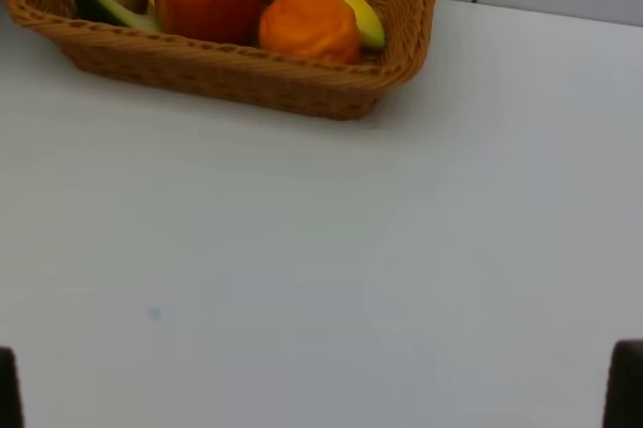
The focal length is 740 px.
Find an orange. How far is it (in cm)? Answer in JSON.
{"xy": [307, 24], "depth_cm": 52.6}
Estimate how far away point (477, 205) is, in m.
0.511
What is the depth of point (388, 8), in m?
0.620
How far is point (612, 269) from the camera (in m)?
0.479
